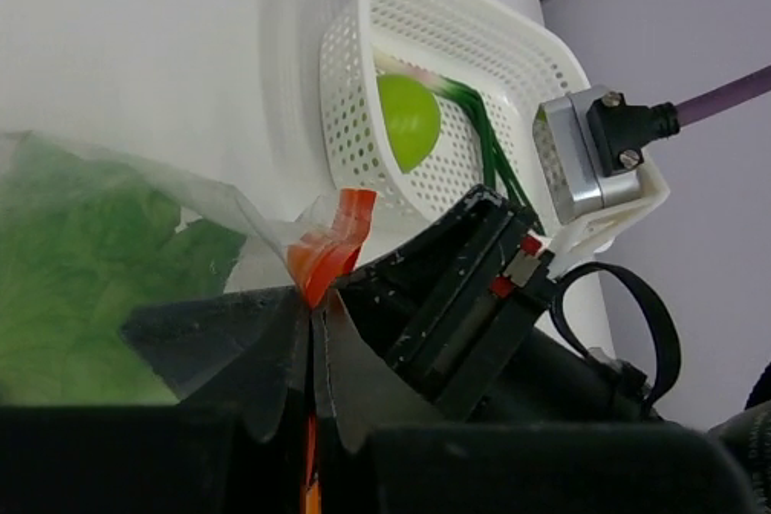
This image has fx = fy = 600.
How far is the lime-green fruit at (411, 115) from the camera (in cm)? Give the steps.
Real size: about 6.8 cm
Edge pixels: (402, 75), (421, 160)
Size in pixels = sqrt((421 - 402)^2 + (160 - 75)^2) = 87 px
Distance = focal length * real size / size in pixels = 600 * 6.8 / 87 = 46.9 cm
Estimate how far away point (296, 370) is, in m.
0.09
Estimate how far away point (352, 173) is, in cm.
45.9
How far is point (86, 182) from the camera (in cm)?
35.9
